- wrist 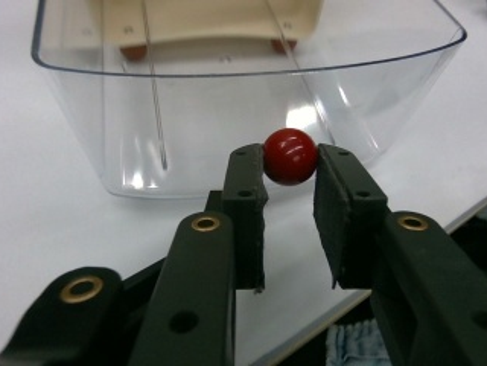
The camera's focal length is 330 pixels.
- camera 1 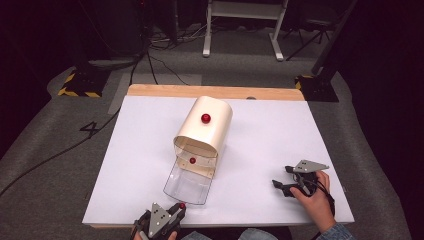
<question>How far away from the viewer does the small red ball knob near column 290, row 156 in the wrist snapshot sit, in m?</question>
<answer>0.103</answer>
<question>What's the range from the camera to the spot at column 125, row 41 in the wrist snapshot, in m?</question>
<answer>0.191</answer>
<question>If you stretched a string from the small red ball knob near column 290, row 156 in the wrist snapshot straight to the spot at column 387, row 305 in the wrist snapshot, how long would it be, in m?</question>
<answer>0.051</answer>
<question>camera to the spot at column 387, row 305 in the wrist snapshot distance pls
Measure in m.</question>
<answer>0.073</answer>
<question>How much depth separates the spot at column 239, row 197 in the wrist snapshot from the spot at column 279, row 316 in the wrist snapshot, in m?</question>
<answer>0.039</answer>
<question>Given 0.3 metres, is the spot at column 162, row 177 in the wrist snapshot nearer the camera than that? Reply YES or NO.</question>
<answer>YES</answer>
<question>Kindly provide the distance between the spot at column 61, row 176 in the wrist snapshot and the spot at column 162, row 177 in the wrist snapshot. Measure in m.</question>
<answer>0.047</answer>
